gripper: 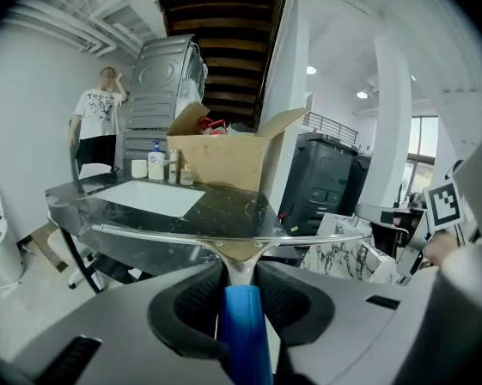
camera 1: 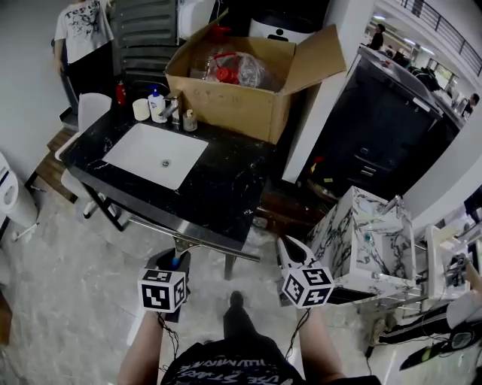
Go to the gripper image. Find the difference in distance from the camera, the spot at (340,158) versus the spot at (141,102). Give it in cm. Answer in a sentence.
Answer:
With the spot at (141,102) set to zero depth, the spot at (340,158) sits at 19.2 cm.
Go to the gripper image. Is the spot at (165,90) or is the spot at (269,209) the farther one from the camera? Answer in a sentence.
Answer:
Seen from the camera, of the spot at (165,90) and the spot at (269,209) the further one is the spot at (165,90).
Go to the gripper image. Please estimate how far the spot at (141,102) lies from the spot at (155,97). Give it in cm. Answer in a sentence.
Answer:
Between the spot at (141,102) and the spot at (155,97), the distance is 13.5 cm.
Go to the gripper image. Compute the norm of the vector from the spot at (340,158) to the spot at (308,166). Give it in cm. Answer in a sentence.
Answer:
From the spot at (340,158) to the spot at (308,166) it is 32.5 cm.
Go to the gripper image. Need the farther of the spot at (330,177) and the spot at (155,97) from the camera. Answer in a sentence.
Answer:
Between the spot at (155,97) and the spot at (330,177), the one that lies farther from the camera is the spot at (330,177).
